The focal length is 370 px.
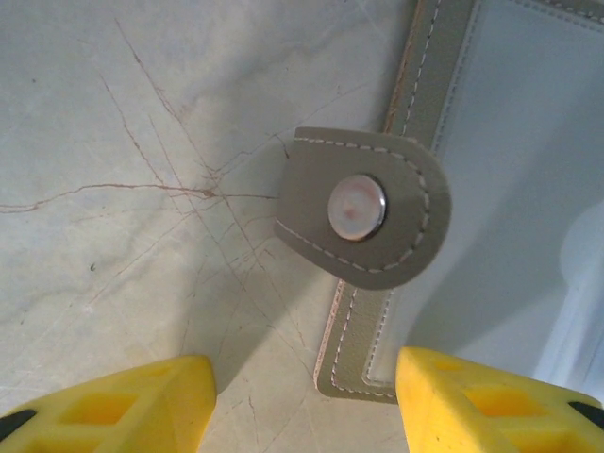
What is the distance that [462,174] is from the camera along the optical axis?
8.3 cm

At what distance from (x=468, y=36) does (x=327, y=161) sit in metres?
0.051

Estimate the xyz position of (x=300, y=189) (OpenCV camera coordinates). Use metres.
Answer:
(0.001, -0.007, 0.065)

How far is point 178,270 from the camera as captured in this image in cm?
8.3

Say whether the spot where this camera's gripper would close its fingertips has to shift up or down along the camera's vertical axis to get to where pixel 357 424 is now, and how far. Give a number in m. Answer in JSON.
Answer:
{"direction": "down", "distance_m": 0.018}

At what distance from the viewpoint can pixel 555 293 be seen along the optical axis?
0.305ft

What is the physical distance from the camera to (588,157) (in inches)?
3.41

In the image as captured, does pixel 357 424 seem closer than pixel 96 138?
No

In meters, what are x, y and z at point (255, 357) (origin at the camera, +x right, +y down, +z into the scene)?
(-0.010, 0.032, 0.091)

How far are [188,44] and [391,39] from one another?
0.043m

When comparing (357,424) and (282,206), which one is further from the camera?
(357,424)

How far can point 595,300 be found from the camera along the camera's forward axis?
0.095m

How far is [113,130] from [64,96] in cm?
1.1

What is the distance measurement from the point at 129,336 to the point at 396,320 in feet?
0.205

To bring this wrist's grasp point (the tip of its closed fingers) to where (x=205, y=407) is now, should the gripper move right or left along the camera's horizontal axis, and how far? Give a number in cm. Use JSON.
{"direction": "left", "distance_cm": 2.4}

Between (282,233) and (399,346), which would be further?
(399,346)

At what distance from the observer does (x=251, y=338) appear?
0.090 metres

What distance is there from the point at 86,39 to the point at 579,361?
140 mm

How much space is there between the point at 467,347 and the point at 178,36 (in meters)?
0.097

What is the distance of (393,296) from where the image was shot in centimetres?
8.7

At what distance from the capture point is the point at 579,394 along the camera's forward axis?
0.214 feet

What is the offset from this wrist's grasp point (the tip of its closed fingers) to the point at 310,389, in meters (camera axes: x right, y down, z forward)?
(0.003, 0.007, 0.003)

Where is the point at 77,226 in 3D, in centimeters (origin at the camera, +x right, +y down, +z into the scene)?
(-4.6, 0.0, 7.8)

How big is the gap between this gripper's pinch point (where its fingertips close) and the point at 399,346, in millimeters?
25

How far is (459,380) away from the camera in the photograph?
0.233 feet
